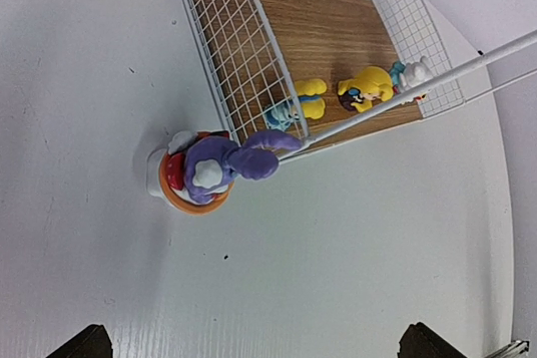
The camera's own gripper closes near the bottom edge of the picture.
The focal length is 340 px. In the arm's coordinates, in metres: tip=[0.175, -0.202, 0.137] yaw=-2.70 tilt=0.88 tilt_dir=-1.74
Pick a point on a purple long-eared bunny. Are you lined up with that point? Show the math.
Purple long-eared bunny: pixel (216, 159)
Spot straight below the gripper: (135, 297)
Offset right in the image: about 0.020 m
Offset up in the image: about 0.077 m
Image right, in the arm's axes = (cos(yaw), sin(yaw)) = (cos(-2.70), sin(-2.70)) = (-0.904, -0.427)
Image up, in the arm's axes = (-sin(yaw), cos(yaw)) = (0.427, -0.904)
Move = offset right * image right + offset up * image up = 0.020 * (-0.904, -0.427) + 0.077 * (0.427, -0.904) = (0.015, -0.078) m
New position = tip + move = (0.175, -0.202) + (0.015, -0.078) = (0.190, -0.280) m
Distance to move = sqrt(0.015^2 + (-0.078)^2) = 0.079 m
Lined up (within 0.02 m)? 0.079 >= 0.02, so no
